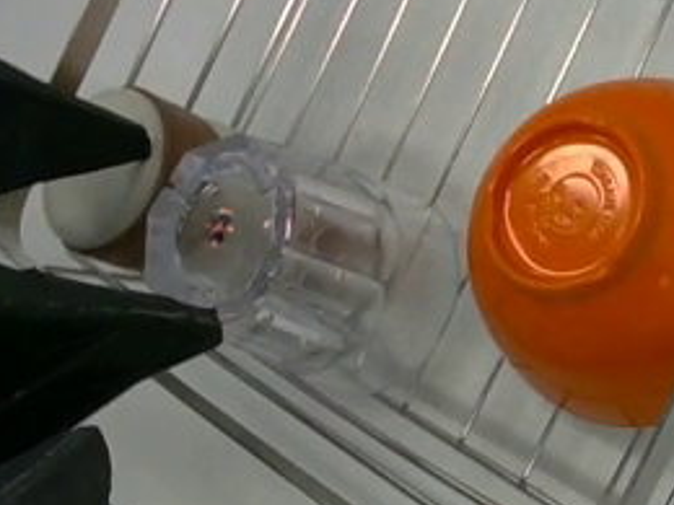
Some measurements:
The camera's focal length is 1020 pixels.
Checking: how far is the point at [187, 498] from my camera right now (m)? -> 0.474 m, roughly.
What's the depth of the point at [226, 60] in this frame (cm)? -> About 54.1 cm.
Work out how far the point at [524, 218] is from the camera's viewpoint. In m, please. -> 0.302 m from the camera.
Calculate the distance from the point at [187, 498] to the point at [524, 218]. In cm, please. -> Looks like 24.6 cm.
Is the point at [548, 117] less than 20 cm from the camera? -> no
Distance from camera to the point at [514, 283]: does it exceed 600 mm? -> no
